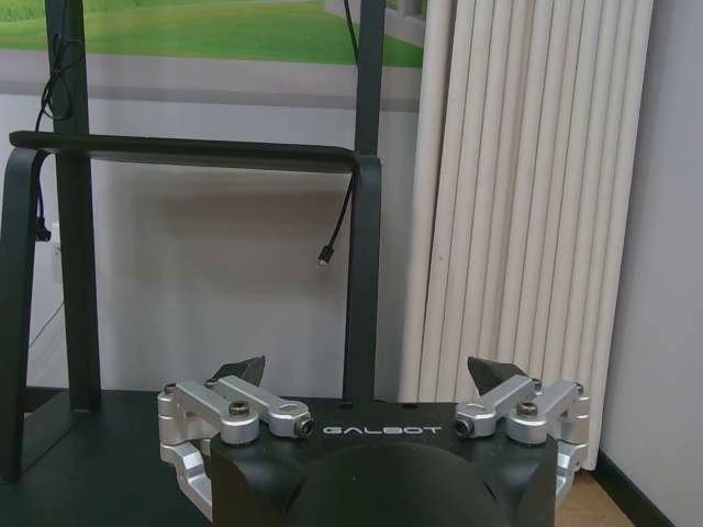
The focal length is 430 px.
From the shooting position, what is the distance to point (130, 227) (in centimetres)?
90.7

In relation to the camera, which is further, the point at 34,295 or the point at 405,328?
the point at 34,295

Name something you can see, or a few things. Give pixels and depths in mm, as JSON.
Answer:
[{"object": "curtain", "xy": [528, 197], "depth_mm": 739}]

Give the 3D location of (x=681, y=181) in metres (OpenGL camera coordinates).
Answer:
(0.517, 0.132, -0.656)

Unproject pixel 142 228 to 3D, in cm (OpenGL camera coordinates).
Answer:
(-43.1, 8.1, -90.7)

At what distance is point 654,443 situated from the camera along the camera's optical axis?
701 mm

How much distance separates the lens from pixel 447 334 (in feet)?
2.54

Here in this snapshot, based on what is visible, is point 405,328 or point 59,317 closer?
point 405,328

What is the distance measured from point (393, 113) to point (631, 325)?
59.1 centimetres

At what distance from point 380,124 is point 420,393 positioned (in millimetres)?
531

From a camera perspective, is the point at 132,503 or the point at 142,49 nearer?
the point at 132,503

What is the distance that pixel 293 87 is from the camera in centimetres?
85.5

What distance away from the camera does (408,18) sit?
0.83 m

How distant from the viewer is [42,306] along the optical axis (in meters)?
0.94

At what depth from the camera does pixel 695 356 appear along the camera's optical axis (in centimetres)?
62.4

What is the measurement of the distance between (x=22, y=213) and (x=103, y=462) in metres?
0.41

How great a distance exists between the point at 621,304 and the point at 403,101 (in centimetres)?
56.3

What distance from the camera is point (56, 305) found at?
93.4 centimetres
